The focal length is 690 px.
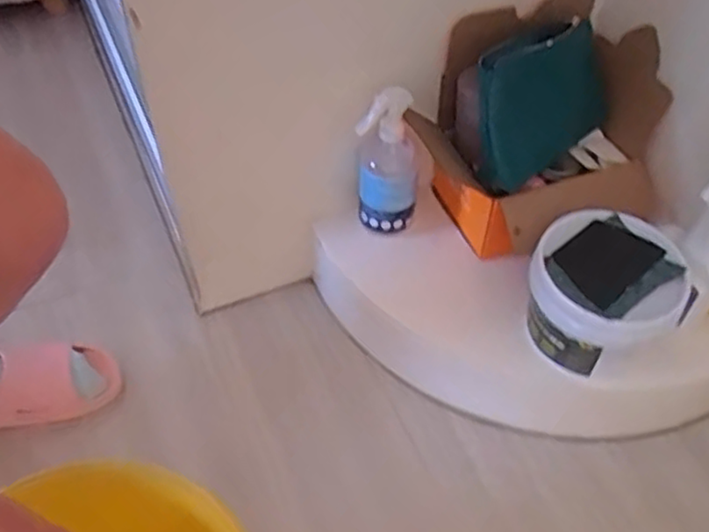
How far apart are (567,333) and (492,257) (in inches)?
7.29

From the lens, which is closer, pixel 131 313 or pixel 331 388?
pixel 331 388

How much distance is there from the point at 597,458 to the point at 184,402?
0.535m

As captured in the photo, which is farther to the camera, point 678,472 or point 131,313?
point 131,313

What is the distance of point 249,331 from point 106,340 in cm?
19.4

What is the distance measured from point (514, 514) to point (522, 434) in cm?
9.8

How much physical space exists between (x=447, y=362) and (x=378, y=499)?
0.620 ft

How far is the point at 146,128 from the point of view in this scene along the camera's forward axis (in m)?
1.084

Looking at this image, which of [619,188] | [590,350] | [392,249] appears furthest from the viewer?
[392,249]

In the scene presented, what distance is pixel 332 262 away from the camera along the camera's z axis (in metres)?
0.894

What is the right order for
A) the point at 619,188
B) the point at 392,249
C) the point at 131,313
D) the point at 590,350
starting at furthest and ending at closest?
1. the point at 131,313
2. the point at 392,249
3. the point at 619,188
4. the point at 590,350

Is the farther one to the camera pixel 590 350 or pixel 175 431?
pixel 175 431

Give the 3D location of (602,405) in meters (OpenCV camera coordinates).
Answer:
(0.290, 0.163, 0.799)

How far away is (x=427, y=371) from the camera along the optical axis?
85.8cm

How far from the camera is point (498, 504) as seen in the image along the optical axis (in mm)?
833

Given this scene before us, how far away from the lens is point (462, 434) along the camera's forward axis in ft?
2.876

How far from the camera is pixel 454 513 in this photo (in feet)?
2.713

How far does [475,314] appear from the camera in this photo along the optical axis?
2.760 ft

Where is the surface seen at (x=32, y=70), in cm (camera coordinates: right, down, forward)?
(-62.6, -38.1, 137.9)

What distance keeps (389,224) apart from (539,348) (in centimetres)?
24.8

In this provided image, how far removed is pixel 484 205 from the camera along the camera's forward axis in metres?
0.843

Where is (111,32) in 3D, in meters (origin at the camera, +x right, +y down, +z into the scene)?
(-0.424, -0.409, 1.230)

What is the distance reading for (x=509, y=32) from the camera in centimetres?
79.2
